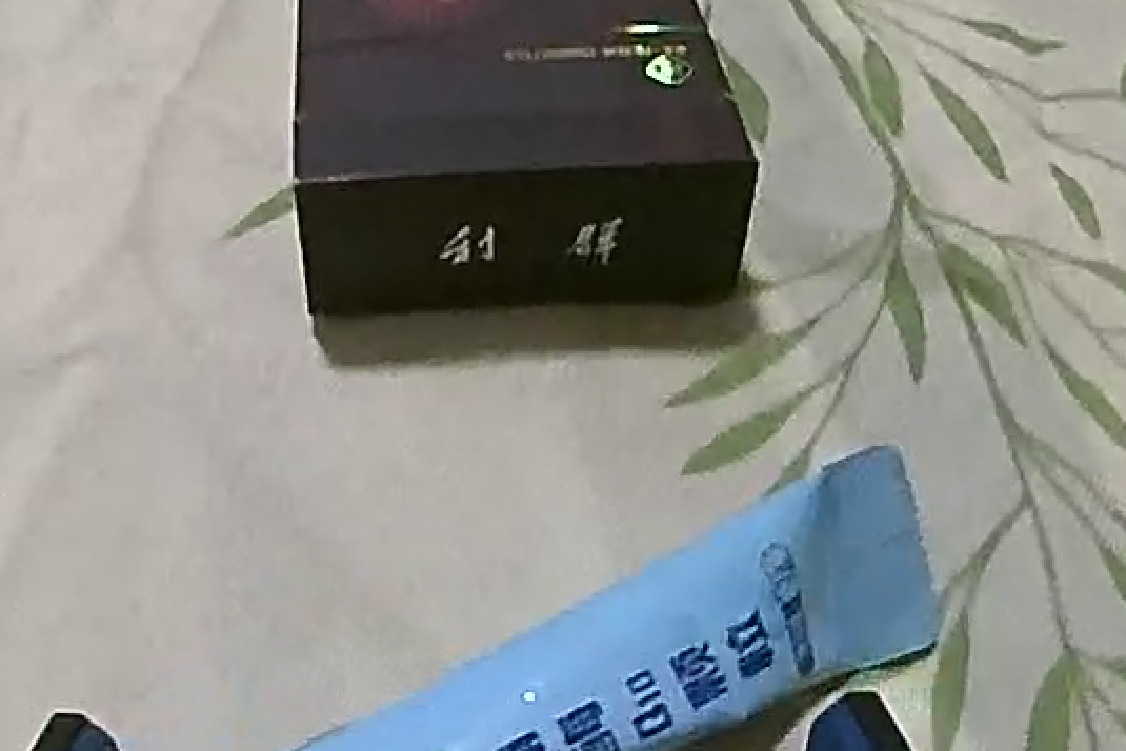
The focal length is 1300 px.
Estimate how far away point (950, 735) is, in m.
0.13
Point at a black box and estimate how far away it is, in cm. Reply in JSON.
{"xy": [506, 95], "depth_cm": 15.3}
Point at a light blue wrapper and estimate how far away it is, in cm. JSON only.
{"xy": [811, 590], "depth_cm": 12.5}
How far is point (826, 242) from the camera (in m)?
0.17
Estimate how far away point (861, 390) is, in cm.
15.3
